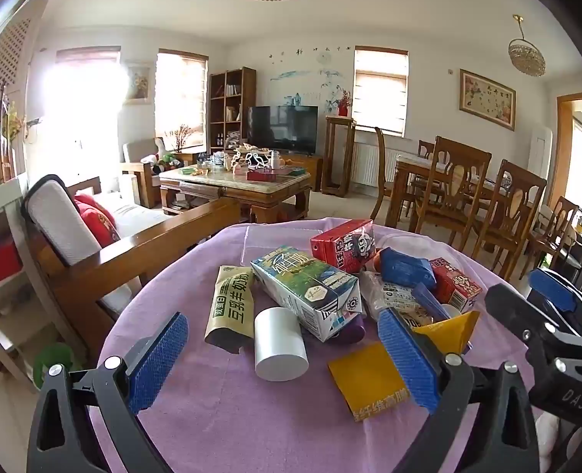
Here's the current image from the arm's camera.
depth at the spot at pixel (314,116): 10 ft
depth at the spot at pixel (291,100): 11 ft
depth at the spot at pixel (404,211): 9 ft
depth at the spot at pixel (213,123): 13 ft
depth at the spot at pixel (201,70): 11 ft
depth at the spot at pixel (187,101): 11 ft
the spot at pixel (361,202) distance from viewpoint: 10 ft
